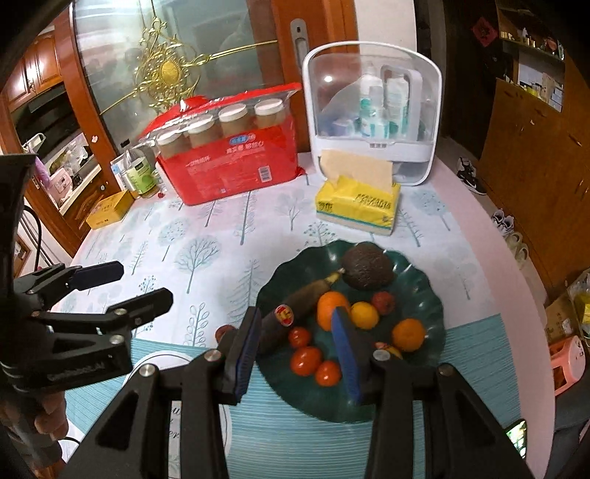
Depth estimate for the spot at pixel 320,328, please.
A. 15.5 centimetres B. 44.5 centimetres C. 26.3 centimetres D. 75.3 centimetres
C
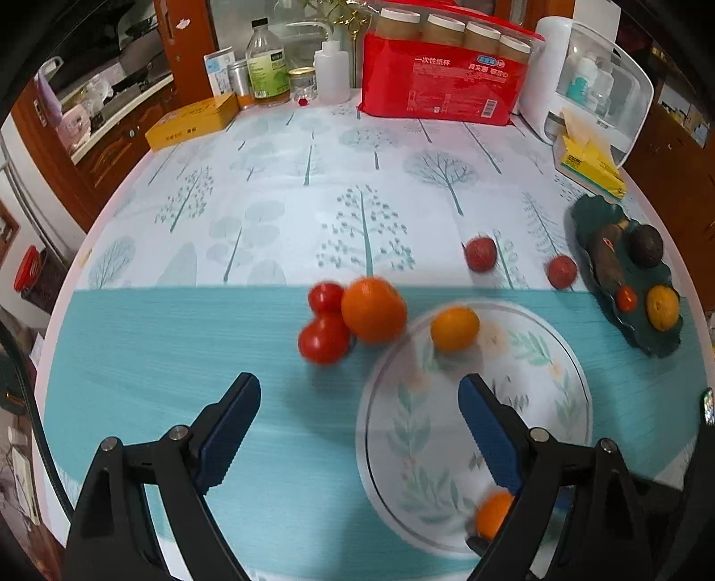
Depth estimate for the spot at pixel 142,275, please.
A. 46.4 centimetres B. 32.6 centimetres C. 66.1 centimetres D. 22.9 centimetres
D
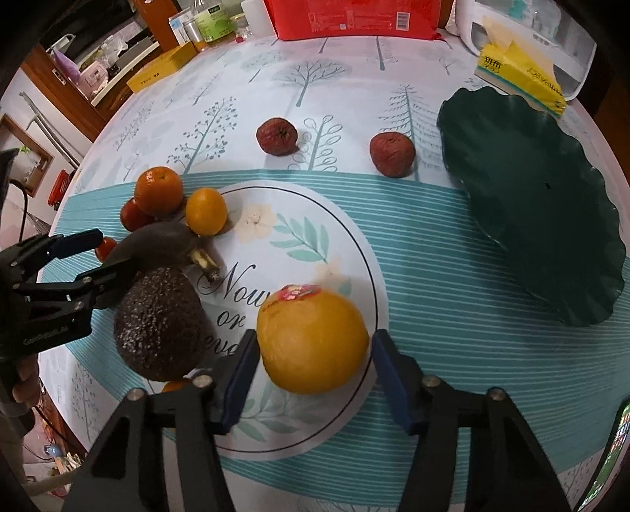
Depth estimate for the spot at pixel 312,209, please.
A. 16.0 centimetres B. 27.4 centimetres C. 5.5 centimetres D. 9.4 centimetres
A
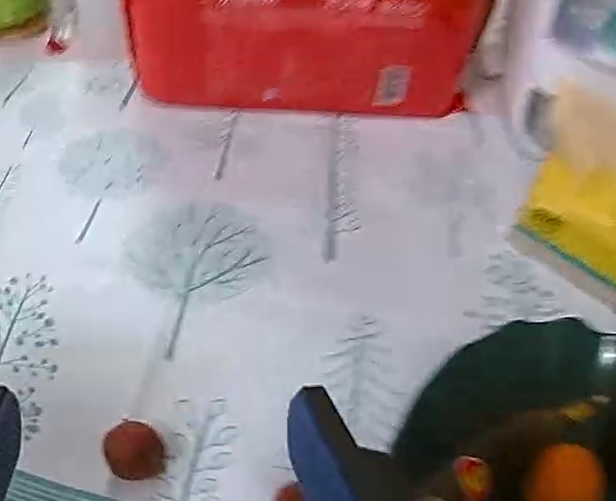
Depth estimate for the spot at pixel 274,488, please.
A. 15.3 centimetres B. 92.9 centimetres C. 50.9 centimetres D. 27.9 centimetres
D
